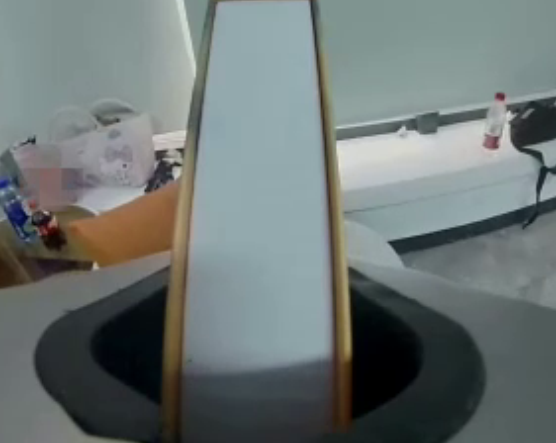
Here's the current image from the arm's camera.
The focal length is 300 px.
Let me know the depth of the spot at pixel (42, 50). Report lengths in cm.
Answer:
78.3
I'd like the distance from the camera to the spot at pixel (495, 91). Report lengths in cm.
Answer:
97.1
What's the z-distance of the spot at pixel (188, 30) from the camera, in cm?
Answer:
82.2
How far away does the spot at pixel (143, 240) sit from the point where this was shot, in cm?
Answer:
56.2
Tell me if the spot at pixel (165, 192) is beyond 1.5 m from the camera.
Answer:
Nope
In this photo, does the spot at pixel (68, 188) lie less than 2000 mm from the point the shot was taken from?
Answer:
Yep
